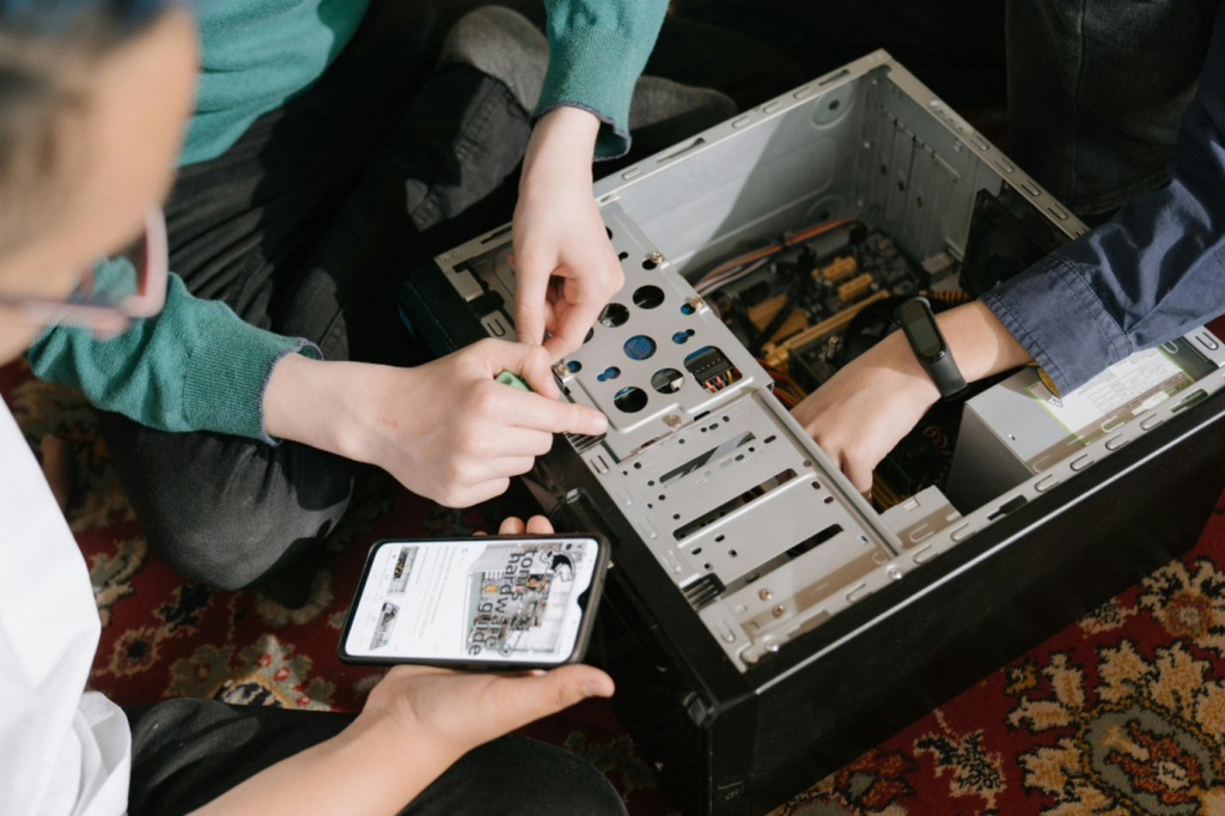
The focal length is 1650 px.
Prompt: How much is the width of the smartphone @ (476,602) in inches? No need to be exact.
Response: About 3 inches.

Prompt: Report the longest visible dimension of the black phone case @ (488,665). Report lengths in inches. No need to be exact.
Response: About 6 inches.

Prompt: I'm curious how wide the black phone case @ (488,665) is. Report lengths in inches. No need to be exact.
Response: About 3 inches.

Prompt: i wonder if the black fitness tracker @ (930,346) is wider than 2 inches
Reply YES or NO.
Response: NO.

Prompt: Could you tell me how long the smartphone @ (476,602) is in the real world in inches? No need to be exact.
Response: About 6 inches.

